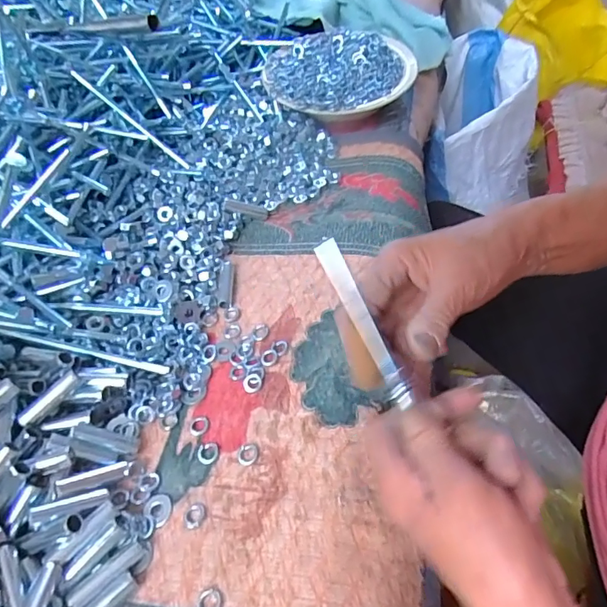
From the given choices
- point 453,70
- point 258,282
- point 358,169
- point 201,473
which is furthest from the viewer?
point 453,70

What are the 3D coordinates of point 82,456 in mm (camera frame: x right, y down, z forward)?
(-139, 96, 320)

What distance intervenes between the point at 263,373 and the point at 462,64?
2.355ft

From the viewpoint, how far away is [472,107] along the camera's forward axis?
35.32 inches

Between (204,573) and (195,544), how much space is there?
17 mm

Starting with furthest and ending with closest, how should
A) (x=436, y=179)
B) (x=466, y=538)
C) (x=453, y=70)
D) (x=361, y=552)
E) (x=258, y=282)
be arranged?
(x=453, y=70) → (x=436, y=179) → (x=258, y=282) → (x=361, y=552) → (x=466, y=538)

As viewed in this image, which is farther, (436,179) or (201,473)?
(436,179)

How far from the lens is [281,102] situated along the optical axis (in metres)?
0.515

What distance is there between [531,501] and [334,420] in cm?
13.0

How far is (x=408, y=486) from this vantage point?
24.4 centimetres

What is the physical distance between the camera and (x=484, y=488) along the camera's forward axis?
0.757 feet

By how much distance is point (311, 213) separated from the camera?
1.498ft

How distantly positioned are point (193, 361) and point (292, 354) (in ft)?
0.245

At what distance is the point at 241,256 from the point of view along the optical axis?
0.439 meters

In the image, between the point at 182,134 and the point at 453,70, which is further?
the point at 453,70

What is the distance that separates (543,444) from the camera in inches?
22.79

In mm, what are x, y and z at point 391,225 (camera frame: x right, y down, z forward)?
(80, -71, 435)

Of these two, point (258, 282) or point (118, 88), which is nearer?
point (258, 282)

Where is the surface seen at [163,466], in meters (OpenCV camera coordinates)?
(-0.092, 0.108, 0.331)

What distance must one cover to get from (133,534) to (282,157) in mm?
357

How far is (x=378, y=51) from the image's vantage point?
53.6 centimetres

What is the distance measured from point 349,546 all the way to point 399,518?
2.19 inches

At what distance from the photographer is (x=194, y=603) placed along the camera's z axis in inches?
10.85
